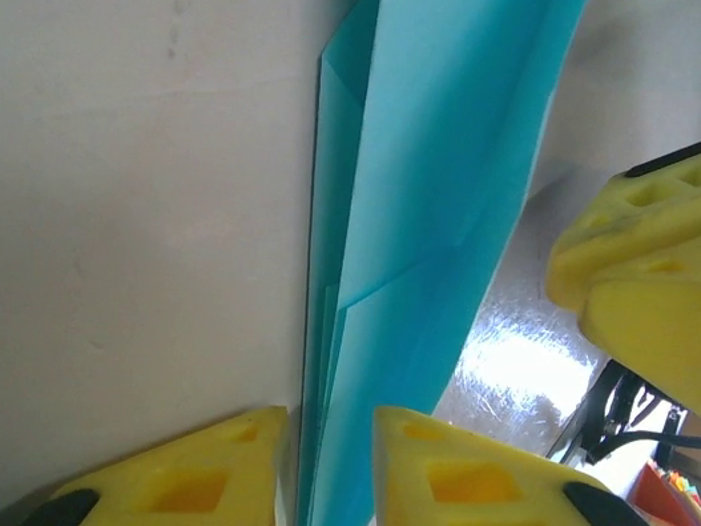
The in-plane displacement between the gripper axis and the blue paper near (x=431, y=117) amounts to 21 mm right and 48 mm up.
